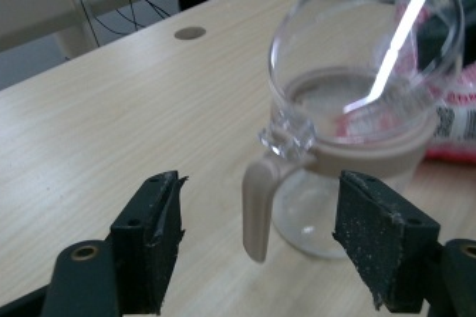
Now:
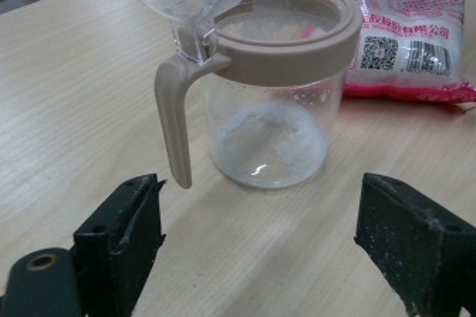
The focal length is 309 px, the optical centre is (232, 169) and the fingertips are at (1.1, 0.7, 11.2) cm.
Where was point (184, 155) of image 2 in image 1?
[264, 235]
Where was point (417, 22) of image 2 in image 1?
[471, 89]
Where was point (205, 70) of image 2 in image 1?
[294, 168]
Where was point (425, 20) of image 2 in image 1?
out of view
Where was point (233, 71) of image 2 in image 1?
[318, 167]
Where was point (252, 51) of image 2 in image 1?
[337, 154]
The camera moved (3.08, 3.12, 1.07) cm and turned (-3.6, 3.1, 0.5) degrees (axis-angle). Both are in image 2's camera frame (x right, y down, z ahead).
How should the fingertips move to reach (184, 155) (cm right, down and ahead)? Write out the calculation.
Same point in image 1: (264, 235)
Lens distortion: small
Without the rotation = (264, 235) rotated by (3.6, -3.1, -0.5) degrees = (247, 215)
Shift in x = 247 - 184 = 63 px
Pixels from centre = 247 - 232 = 15 px
Depth = (focal length * move right - pixels from centre * move ahead) / shift = (309 * 3.08 - 15 * 1.07) / 63 = (951.72 - 16.05) / 63 = 935.67 / 63 = 14.9 cm
Right of the camera = (x - centre x) * depth / focal length = (184 - 232) * 14.9 / 309 = -2.3 cm
Down from the camera = (y - centre y) * depth / focal length = (155 - 169) * 14.9 / 309 = -0.7 cm
From the fingertips = (right, down, depth) - fingertips = (-2.3, -0.7, 14.9) - (1.1, 0.7, 11.2) = (-3.4, -1.4, 3.7) cm
If I closed now, would that point be between the fingertips? no
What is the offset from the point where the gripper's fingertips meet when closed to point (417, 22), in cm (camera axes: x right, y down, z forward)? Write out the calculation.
Same point in image 1: (471, 89)
Lens distortion: small
Without the rotation = (471, 89) rotated by (3.6, -3.1, -0.5) degrees = (449, 70)
Shift in y = 70 - 22 = 48 px
Pixels from centre = 70 - 169 = -99 px
Depth = (focal length * move down - pixels from centre * move ahead) / shift = (309 * 3.12 - (-99) * 1.07) / 48 = (964.08 - (-105.93)) / 48 = 1070.01 / 48 = 22.3 cm
Right of the camera ~ 13.5 cm
Down from the camera ~ -10.8 cm
From the fingertips = (right, down, depth) - fingertips = (13.5, -10.8, 22.3) - (1.1, 0.7, 11.2) = (12.4, -11.5, 11.1) cm
If I closed now, would that point be between the fingertips? no
